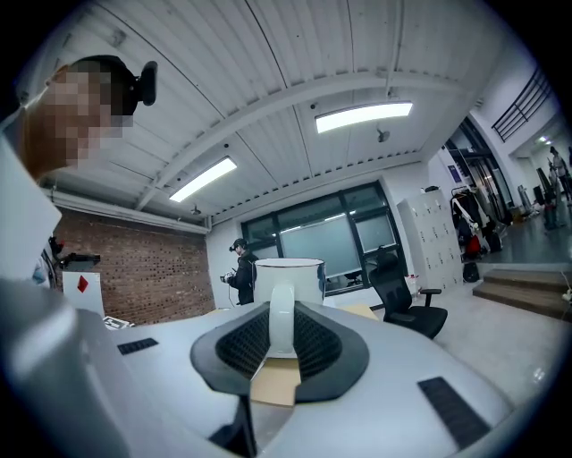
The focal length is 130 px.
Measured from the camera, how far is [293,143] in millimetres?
1818

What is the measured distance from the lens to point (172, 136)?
1.152 metres

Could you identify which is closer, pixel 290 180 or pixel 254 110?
pixel 254 110

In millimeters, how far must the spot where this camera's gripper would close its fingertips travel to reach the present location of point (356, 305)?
1401

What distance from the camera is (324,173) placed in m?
2.772

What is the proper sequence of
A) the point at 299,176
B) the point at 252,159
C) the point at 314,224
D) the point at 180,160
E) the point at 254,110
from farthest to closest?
the point at 314,224 > the point at 299,176 > the point at 252,159 > the point at 180,160 > the point at 254,110

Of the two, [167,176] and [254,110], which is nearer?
[254,110]

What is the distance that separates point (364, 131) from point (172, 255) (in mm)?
4459

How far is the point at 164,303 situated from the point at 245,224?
2725 millimetres

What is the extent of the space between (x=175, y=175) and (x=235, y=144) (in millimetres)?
1132

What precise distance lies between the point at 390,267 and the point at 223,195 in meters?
3.123

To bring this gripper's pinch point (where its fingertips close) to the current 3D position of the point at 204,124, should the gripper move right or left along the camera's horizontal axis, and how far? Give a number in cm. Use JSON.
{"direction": "left", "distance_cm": 91.1}

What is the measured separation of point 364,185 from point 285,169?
6.606 feet

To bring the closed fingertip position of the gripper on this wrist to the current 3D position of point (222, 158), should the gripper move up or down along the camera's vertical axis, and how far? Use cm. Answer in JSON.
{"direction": "up", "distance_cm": 97.8}

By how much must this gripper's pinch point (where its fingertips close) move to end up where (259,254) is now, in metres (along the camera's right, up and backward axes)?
(-0.605, -0.417, -3.366)

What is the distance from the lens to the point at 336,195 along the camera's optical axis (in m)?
3.129

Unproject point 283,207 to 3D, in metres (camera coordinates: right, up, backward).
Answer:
(0.012, 0.723, -3.414)

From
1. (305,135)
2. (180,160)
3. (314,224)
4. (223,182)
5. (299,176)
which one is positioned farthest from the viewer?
(314,224)

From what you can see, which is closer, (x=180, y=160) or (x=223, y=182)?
(x=180, y=160)

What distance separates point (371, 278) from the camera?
1256mm

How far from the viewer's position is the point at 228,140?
59.61 inches

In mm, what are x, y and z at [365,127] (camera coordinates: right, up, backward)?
(1301, 1714, -1604)

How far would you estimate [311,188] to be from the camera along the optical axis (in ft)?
9.312

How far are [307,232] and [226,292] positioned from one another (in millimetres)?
2574

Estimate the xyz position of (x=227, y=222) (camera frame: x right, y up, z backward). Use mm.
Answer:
(-1491, 377, -3473)

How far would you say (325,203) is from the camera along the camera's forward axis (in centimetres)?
320.6

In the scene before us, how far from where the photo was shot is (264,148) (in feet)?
5.881
